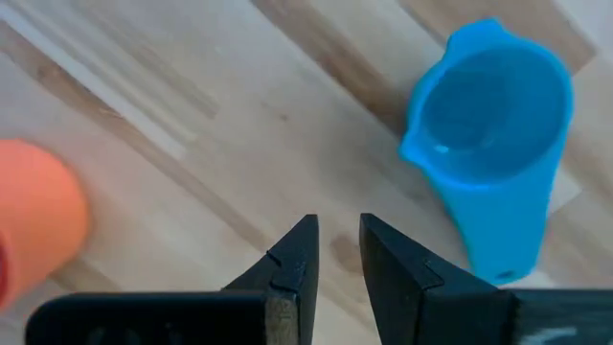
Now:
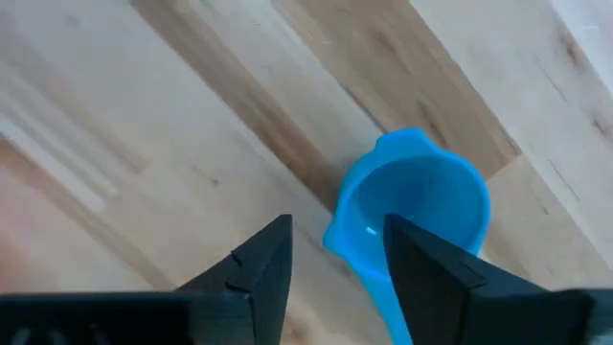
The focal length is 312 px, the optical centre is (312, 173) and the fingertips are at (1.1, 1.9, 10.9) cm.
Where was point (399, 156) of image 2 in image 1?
[475, 51]
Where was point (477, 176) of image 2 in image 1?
[560, 68]
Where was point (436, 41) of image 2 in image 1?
out of view
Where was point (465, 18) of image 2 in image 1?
out of view
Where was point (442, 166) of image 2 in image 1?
[520, 59]
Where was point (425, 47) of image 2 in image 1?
out of view
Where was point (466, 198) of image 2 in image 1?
[547, 93]
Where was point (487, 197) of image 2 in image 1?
[569, 94]
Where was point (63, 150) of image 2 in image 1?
[144, 101]
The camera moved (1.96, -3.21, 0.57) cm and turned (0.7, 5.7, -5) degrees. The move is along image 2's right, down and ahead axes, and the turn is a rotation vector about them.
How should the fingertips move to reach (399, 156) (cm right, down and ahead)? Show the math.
In image 1: (475, 51)
Lens distortion: small
Without the rotation = (475, 51) rotated by (-0.7, -5.7, 5) degrees = (446, 73)
Shift in y = 73 - 156 = -83 px
Pixels from centre = 73 - 173 = -100 px
Depth = (focal length * move down - pixels from centre * move ahead) / shift = (312 * (-3.21) - (-100) * 0.57) / (-83) = (-1001.52 - (-57)) / (-83) = -944.52 / (-83) = 11.4 cm
Right of the camera = (x - centre x) * depth / focal length = (399 - 312) * 11.4 / 312 = 3.2 cm
Down from the camera = (y - centre y) * depth / focal length = (156 - 173) * 11.4 / 312 = -0.6 cm
From the fingertips = (right, down, depth) - fingertips = (3.2, -0.6, 11.4) - (1.1, 1.9, 10.9) = (2.1, -2.5, 0.5) cm
Would the fingertips close on that exact spot? no
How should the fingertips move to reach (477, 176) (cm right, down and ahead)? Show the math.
In image 1: (560, 68)
Lens distortion: small
Without the rotation = (560, 68) rotated by (-0.7, -5.7, 5) degrees = (519, 98)
Shift in y = 98 - 176 = -78 px
Pixels from centre = 98 - 173 = -75 px
Depth = (focal length * move down - pixels from centre * move ahead) / shift = (312 * (-3.21) - (-75) * 0.57) / (-78) = (-1001.52 - (-42.75)) / (-78) = -958.77 / (-78) = 12.3 cm
Right of the camera = (x - centre x) * depth / focal length = (477 - 312) * 12.3 / 312 = 6.5 cm
Down from the camera = (y - centre y) * depth / focal length = (176 - 173) * 12.3 / 312 = 0.1 cm
From the fingertips = (right, down, depth) - fingertips = (6.5, 0.1, 12.3) - (1.1, 1.9, 10.9) = (5.4, -1.8, 1.4) cm
Would the fingertips close on that exact spot? no
